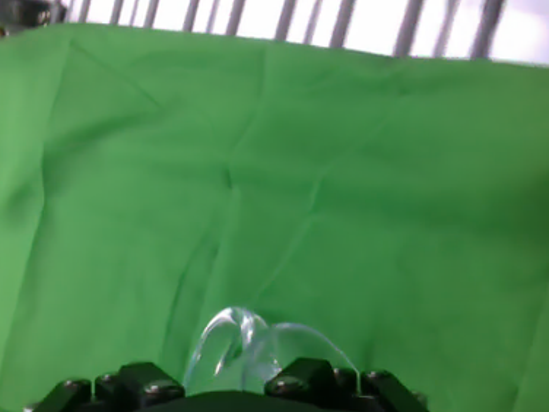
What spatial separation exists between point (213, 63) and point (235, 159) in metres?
0.065

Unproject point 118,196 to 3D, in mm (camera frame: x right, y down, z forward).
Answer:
(-105, -6, 440)

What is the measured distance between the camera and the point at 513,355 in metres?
0.282

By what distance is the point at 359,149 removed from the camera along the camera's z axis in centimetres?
33.5

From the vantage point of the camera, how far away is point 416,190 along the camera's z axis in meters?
0.314

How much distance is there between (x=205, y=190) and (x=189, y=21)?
0.387 feet

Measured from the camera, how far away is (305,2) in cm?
37.3

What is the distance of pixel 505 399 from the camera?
281 millimetres

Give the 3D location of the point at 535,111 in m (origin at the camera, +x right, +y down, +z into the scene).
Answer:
(0.110, -0.040, 0.286)

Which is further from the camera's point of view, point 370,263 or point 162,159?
point 162,159

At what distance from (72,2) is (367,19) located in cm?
26.6

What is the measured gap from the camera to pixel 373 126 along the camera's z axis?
332mm

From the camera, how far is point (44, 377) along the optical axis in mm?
464

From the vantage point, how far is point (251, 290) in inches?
14.39

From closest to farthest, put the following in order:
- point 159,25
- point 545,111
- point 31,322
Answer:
1. point 545,111
2. point 159,25
3. point 31,322

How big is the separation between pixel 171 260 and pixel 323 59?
0.153m

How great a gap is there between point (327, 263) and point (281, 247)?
0.100 feet

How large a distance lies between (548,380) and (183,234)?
0.705ft

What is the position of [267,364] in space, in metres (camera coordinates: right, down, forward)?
(-0.004, 0.084, 0.351)

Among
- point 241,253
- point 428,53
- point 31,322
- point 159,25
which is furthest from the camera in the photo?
point 31,322

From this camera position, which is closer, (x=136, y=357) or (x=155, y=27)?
(x=136, y=357)

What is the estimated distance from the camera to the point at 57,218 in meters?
0.476

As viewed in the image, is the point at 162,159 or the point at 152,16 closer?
the point at 162,159
